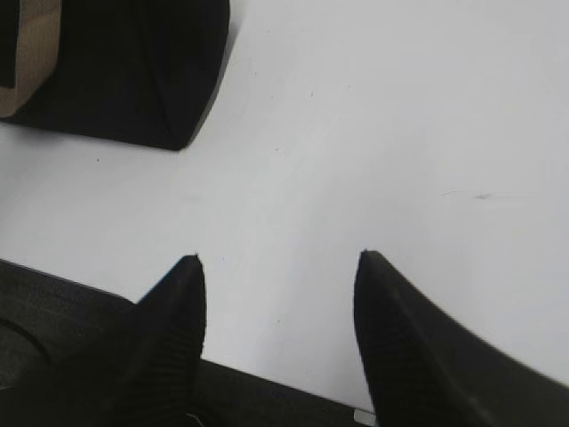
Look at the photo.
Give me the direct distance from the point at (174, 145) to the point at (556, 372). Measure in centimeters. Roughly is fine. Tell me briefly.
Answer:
The distance is about 32 centimeters.
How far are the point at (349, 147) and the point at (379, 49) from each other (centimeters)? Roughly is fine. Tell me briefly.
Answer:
About 11 centimeters, straight-line.
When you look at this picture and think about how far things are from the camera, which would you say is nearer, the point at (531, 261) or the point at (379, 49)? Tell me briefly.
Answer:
The nearer one is the point at (531, 261).
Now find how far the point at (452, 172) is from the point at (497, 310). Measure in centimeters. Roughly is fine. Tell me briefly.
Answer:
The distance is about 11 centimeters.
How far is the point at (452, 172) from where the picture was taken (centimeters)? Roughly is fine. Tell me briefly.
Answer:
Roughly 36 centimeters from the viewpoint.
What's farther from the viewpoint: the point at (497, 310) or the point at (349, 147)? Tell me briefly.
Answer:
My answer is the point at (349, 147).
